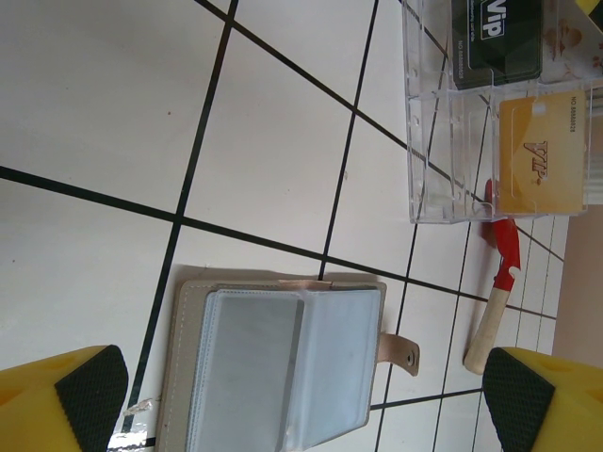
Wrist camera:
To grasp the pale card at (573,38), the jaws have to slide right.
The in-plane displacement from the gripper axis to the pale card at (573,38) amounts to 19.4 cm to the right and 7.7 cm up.
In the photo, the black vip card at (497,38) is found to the right of the gripper.
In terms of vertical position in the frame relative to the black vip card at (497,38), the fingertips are further down.
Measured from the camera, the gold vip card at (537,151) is 27.7 cm away.
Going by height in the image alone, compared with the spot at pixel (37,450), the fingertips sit higher.
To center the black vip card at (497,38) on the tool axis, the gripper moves 13.7 cm to the right and 7.7 cm up.
